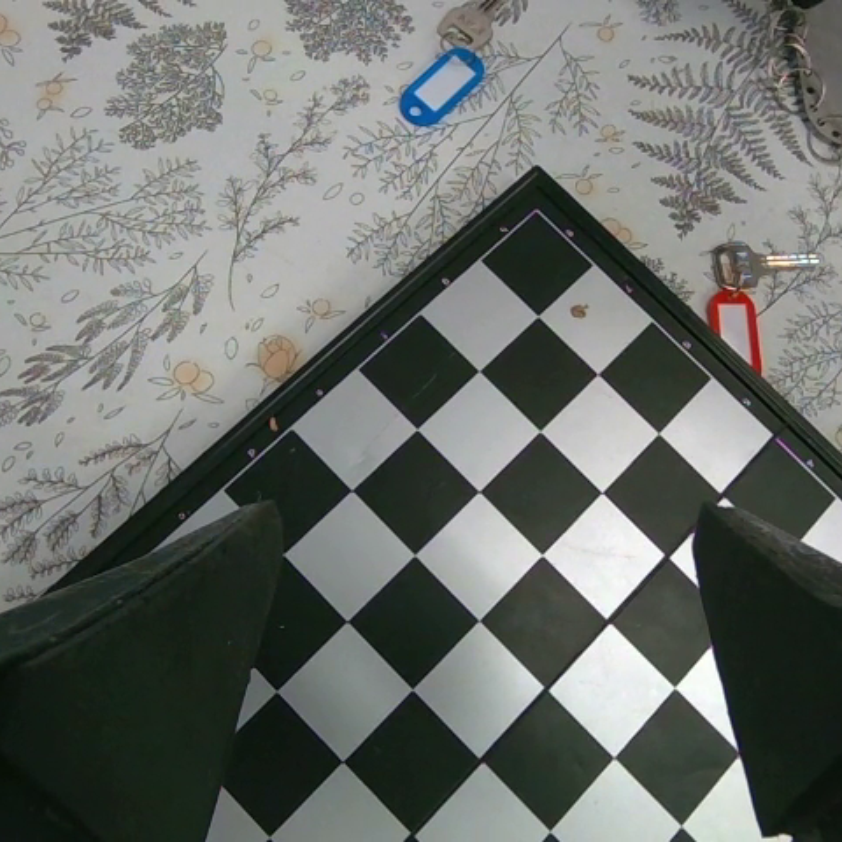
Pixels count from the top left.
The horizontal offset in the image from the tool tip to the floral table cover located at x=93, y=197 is 6.9 in left.
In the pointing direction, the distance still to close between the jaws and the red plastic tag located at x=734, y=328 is 7.1 in.
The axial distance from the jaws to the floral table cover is 8.4 in.
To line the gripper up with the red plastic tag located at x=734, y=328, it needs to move 4.5 in right.
